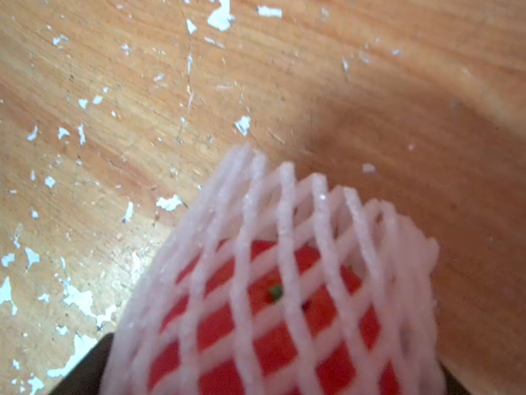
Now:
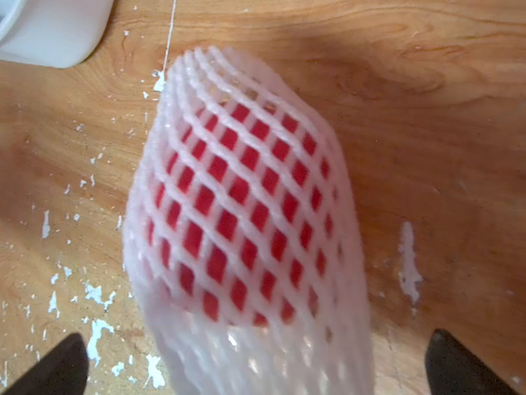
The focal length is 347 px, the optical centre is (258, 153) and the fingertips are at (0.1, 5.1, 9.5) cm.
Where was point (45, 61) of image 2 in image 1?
out of view
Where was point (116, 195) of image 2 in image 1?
[126, 170]
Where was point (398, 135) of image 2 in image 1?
out of view
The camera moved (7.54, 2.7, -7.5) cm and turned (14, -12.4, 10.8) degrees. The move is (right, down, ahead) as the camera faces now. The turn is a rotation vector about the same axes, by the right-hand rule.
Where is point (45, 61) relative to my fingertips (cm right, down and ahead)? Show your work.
In image 1: out of view, so can't triangulate
Depth by eye ~ 25.0 cm
Right of the camera ~ -15.4 cm
Down from the camera ~ -6.2 cm
Offset = (right, down, depth) - fingertips = (-15.4, -6.2, 25.0) - (0.1, 5.1, 9.5) = (-15.5, -11.3, 15.5) cm
Would closing now pinch that exact spot? no
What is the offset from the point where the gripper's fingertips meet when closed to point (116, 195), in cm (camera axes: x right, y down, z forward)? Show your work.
In image 1: (126, 170)
Lens distortion: small
Without the rotation = (126, 170) rotated by (-14, 12.4, -10.8) degrees = (216, 272)
Shift in x = 216 - 116 = 100 px
Pixels from centre = 216 - 258 = -42 px
Depth = (focal length * move right - pixels from centre * move ahead) / shift = (347 * 7.54 - (-42) * (-7.5)) / 100 = (2616.38 - 315) / 100 = 2301.38 / 100 = 23.0 cm
Right of the camera ~ -9.4 cm
Down from the camera ~ 2.6 cm
Offset = (right, down, depth) - fingertips = (-9.4, 2.6, 23.0) - (0.1, 5.1, 9.5) = (-9.5, -2.5, 13.5) cm
Would closing now pinch that exact spot? no
